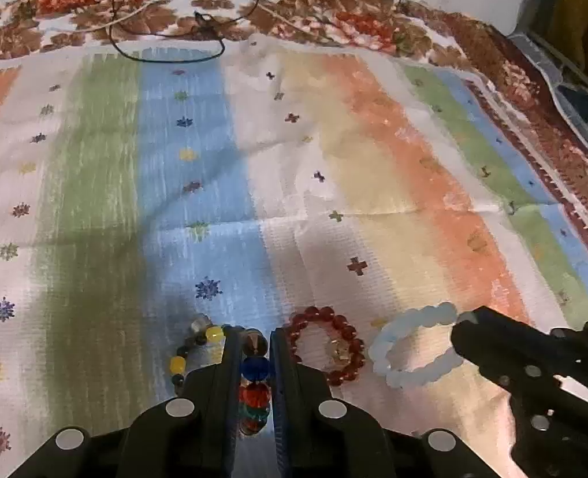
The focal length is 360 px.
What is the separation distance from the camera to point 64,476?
46 millimetres

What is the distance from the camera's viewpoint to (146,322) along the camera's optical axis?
0.857 ft

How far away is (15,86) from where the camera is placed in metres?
0.39

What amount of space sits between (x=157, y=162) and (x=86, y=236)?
0.12 metres

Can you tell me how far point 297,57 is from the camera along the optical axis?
0.58 m

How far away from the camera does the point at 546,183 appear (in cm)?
59.4

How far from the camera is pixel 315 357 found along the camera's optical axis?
0.28 m

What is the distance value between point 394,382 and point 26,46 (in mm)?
770

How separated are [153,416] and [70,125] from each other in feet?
1.39

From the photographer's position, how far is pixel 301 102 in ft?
1.60

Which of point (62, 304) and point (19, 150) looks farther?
point (19, 150)

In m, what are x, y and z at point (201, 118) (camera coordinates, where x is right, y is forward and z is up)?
(-0.113, 0.420, 0.153)

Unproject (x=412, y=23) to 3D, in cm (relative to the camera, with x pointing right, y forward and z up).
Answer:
(32.8, 77.9, 56.5)

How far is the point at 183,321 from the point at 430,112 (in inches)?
21.67

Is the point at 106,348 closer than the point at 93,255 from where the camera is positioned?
Yes

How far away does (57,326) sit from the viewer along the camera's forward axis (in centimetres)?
23.3

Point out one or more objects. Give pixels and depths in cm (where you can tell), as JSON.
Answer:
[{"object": "striped cloth", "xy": [74, 219], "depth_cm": 29.5}, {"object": "ring", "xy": [413, 352]}, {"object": "dark red bracelet", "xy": [326, 344]}, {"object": "multicolour bead bracelet", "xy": [255, 380]}]

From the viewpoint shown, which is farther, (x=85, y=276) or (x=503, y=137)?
(x=503, y=137)
